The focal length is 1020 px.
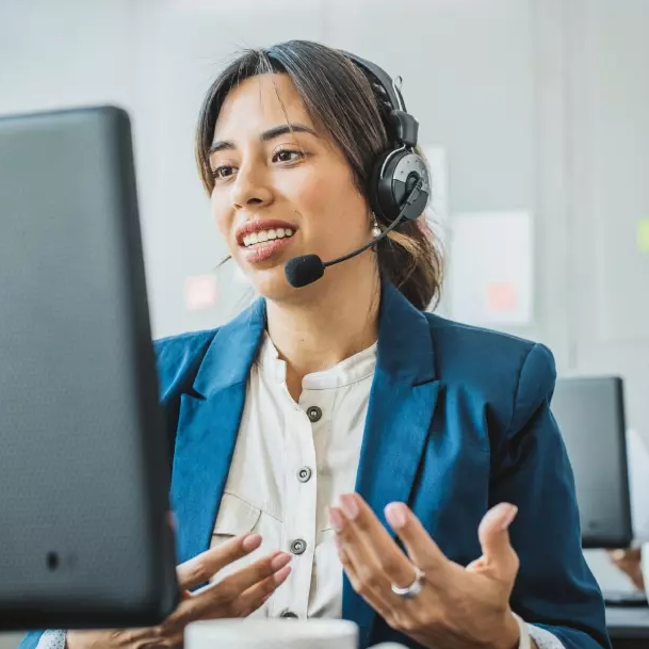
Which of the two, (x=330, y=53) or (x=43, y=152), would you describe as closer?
(x=43, y=152)

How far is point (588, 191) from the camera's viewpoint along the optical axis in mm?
3347

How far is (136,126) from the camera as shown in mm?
3499

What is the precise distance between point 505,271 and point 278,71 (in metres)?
2.13

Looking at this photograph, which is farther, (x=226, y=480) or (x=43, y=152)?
(x=226, y=480)

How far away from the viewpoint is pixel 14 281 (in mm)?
637

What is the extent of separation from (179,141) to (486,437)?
2502 millimetres

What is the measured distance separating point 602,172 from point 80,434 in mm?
2953

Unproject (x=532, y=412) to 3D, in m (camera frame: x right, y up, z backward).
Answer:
(0.25, -0.11, -1.23)

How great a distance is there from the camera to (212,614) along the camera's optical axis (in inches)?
32.5

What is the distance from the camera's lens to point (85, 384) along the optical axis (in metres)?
0.62

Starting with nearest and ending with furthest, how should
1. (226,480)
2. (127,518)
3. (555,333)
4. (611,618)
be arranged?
(127,518) → (226,480) → (611,618) → (555,333)

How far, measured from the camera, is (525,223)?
335cm

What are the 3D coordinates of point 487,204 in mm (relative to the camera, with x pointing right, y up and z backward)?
(538, 397, -3357)

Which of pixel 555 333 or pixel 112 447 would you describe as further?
pixel 555 333

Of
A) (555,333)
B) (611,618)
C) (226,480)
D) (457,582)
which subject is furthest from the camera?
(555,333)

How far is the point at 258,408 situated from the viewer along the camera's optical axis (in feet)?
4.29

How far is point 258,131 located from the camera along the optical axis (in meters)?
1.28

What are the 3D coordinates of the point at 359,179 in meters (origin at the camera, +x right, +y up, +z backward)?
(0.05, 0.19, -1.32)

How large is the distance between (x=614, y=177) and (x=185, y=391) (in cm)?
236

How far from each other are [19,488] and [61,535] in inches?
1.6

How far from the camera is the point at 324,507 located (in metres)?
1.21

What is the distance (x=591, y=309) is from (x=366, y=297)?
211 centimetres
